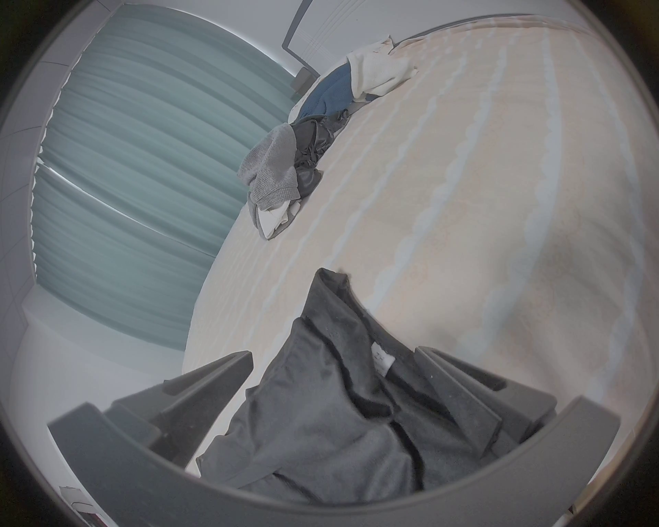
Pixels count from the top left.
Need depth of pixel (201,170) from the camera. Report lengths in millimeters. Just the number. 1110
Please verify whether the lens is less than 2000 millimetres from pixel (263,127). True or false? true
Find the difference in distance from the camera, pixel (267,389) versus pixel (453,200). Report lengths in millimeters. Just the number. 46
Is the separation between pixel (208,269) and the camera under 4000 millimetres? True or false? true
